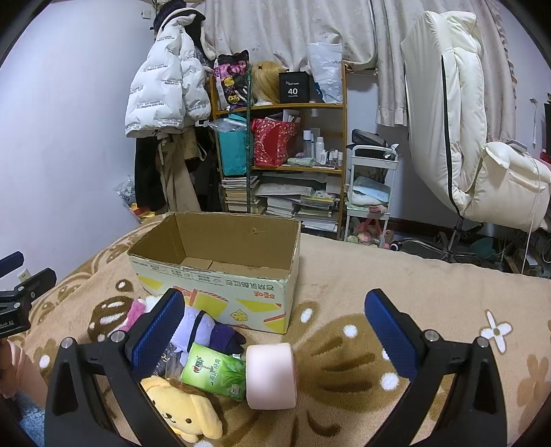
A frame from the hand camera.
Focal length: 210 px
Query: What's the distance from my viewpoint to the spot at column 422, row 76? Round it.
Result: 49 centimetres
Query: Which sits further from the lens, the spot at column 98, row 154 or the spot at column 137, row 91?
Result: The spot at column 98, row 154
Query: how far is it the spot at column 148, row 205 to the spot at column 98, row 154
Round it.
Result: 47 centimetres
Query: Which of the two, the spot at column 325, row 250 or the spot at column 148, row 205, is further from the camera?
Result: The spot at column 148, row 205
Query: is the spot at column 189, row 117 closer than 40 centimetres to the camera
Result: No
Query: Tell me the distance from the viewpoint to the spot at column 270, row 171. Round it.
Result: 112 centimetres
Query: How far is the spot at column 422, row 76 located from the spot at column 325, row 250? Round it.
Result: 73 centimetres
